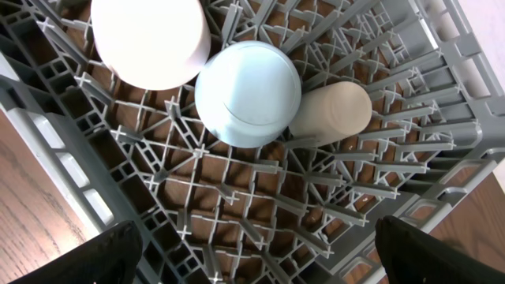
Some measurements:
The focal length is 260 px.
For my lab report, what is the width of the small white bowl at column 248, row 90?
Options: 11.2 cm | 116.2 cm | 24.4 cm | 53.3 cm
11.2 cm
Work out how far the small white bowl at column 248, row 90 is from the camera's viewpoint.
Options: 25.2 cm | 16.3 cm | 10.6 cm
25.2 cm
